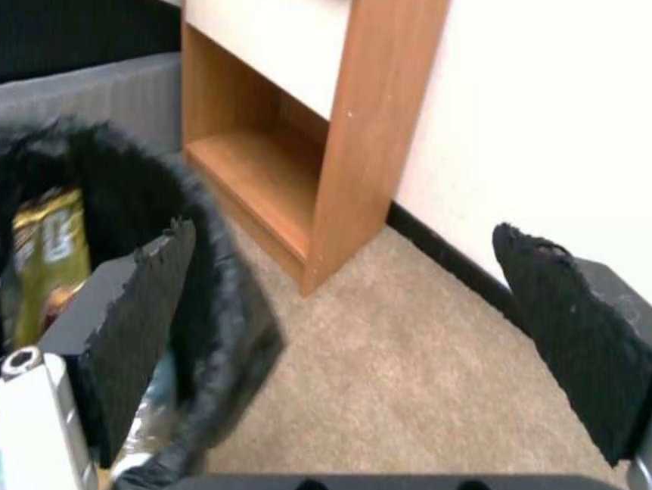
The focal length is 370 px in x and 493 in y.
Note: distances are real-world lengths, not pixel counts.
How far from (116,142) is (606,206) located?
2.407ft

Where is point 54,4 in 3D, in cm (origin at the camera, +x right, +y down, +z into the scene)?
(-46.0, -30.5, 60.0)

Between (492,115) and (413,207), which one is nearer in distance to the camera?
(492,115)

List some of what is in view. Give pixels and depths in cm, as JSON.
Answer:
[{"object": "yellow-brown wrapper", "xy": [51, 257], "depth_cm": 27.3}]

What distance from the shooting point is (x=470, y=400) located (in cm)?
65.5

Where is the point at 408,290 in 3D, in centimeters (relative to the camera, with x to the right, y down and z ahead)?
(17.7, 7.3, 79.6)

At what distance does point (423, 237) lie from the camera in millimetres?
879

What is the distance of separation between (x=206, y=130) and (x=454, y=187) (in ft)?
1.87

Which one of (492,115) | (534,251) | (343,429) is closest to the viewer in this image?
(534,251)

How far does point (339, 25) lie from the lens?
500 mm

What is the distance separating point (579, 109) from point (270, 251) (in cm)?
58.3

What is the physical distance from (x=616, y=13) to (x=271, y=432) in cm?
69.2

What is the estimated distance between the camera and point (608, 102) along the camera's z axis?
1.933ft

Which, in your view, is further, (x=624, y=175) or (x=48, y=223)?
(x=624, y=175)

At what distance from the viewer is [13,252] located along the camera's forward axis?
263 millimetres

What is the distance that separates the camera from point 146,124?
0.80 meters

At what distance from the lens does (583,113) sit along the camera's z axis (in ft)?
2.02

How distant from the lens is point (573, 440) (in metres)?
0.65
